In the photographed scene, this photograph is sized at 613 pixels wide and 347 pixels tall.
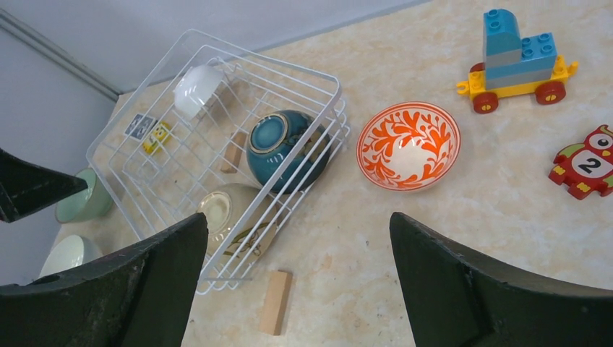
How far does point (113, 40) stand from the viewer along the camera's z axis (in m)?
0.725

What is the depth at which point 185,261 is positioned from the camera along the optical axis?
0.390 ft

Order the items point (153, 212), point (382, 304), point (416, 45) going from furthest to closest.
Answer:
1. point (153, 212)
2. point (416, 45)
3. point (382, 304)

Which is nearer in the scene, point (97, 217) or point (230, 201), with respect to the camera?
point (230, 201)

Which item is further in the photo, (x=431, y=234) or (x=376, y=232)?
(x=376, y=232)

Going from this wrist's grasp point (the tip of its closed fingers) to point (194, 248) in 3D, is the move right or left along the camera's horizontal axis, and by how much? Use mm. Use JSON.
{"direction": "left", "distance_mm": 42}

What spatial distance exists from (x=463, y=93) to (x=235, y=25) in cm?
47.4

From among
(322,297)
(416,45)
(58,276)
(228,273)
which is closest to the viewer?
(58,276)

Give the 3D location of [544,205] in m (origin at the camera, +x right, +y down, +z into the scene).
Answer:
(0.246, 0.031, 0.320)

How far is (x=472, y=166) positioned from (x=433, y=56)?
189 mm

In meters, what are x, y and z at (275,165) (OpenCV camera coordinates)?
(-0.040, -0.013, 0.401)

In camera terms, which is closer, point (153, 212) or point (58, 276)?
point (58, 276)

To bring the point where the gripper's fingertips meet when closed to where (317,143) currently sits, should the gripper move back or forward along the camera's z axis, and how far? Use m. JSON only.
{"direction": "forward", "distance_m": 0.236}

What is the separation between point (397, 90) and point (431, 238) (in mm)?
394

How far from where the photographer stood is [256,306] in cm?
41.6

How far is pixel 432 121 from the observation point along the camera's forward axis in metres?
0.371

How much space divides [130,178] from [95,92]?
369mm

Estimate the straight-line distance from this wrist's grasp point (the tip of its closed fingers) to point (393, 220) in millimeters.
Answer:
45

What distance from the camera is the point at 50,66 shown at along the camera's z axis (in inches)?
30.48

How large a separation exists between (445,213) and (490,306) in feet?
1.031

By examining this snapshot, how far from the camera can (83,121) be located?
32.81 inches

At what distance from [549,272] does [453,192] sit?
0.385 ft

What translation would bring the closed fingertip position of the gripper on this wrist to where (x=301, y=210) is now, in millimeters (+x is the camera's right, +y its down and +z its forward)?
(-4, 29, 301)

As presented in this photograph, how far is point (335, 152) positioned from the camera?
43.6cm

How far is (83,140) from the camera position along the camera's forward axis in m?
0.829

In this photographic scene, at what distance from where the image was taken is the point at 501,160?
35.7 cm

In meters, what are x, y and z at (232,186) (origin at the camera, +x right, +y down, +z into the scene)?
(-0.100, 0.014, 0.423)
